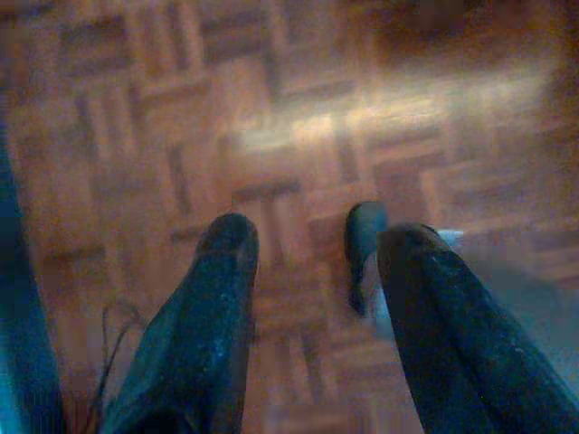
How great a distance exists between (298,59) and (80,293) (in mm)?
622

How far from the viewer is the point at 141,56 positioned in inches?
27.69

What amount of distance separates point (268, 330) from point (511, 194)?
50.6 cm

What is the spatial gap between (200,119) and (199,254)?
2.175 feet

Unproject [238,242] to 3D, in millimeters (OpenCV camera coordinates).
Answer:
(-12, 6, 83)

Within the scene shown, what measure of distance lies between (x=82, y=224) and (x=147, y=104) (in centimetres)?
27.0

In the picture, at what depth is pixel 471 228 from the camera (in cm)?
65.0

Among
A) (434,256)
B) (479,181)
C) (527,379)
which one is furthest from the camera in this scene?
(479,181)

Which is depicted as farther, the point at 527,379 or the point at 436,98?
the point at 436,98

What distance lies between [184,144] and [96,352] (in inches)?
17.76

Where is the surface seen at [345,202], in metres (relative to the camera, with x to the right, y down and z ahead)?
(0.099, -0.028, 0.674)

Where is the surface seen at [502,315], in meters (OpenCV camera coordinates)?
(0.036, 0.017, 0.063)

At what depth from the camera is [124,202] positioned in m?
0.716

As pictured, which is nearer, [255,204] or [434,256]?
[434,256]

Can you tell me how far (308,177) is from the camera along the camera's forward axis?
678 millimetres

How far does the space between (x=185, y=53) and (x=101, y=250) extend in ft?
1.359

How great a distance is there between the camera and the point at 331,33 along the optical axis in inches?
26.09

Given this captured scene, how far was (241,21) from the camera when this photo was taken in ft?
2.229

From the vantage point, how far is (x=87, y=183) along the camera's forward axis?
0.723 metres

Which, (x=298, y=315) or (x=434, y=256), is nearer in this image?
(x=434, y=256)

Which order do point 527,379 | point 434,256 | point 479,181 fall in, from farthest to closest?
1. point 479,181
2. point 434,256
3. point 527,379

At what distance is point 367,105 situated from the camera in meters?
0.662

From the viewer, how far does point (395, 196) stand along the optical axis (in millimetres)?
662
